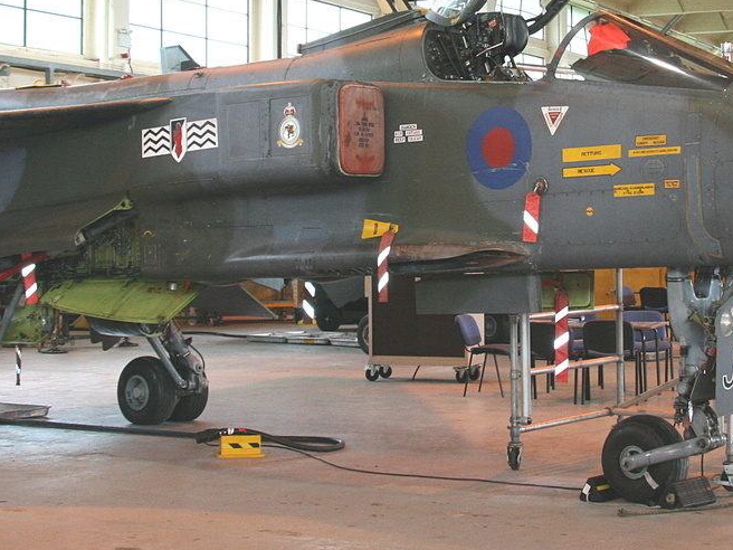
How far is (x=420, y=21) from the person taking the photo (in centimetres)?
781

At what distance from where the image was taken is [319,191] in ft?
25.6

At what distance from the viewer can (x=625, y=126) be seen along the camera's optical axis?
22.2ft

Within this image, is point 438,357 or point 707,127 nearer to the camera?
point 707,127

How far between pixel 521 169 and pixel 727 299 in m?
1.40

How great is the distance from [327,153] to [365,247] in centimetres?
65

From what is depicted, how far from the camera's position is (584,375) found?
12.5m

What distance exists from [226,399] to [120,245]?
3728 millimetres

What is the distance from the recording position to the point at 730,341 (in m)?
6.60

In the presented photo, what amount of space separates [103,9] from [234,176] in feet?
46.1

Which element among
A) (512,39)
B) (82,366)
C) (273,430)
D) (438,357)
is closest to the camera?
(512,39)

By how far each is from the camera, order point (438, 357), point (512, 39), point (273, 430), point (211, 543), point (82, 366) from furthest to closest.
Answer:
point (82, 366) > point (438, 357) > point (273, 430) > point (512, 39) > point (211, 543)

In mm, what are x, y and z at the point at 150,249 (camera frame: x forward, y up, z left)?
(8716, 188, 1530)

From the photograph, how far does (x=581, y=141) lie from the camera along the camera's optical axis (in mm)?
6883

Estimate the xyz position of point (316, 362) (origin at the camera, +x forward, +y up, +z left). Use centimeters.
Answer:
(1627, -115, 65)

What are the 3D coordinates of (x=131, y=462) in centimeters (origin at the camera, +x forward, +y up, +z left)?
(875, -130, 164)

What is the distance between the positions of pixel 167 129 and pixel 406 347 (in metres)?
5.08

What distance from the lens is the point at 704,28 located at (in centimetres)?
3660

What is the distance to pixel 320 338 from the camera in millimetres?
18978

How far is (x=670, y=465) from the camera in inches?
268

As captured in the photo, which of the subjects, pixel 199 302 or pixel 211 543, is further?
pixel 199 302

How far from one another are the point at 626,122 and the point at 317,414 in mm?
5292
